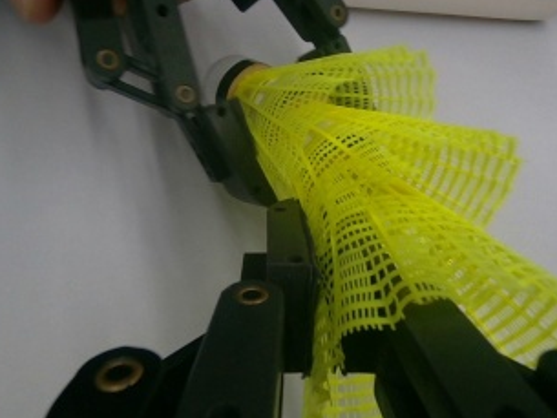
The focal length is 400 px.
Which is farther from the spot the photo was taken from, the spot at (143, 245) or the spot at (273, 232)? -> The spot at (143, 245) lies farther out.
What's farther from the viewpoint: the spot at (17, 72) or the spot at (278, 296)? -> The spot at (17, 72) is the farther one.
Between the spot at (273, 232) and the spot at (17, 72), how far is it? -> Estimated: 0.155 m.
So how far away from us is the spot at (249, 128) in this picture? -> That's 0.130 m.
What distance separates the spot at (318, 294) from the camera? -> That's 0.081 m.
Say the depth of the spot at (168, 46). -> It's 0.116 m away.
